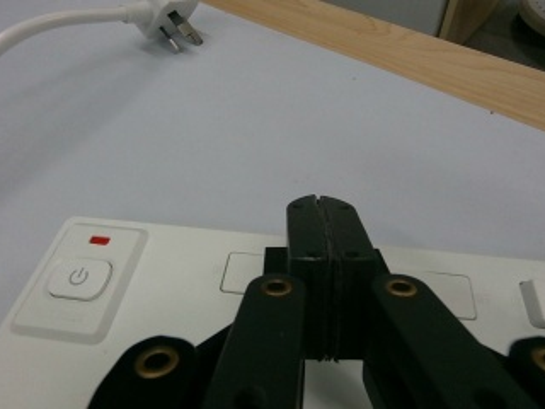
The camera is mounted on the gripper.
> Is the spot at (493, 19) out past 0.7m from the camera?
yes
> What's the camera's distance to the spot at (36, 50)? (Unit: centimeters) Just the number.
26.2
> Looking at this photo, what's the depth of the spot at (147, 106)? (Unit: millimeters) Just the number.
213
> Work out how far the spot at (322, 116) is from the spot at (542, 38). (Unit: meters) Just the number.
1.659
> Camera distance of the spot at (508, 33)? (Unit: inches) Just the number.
55.4
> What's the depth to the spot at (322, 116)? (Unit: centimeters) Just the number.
19.7
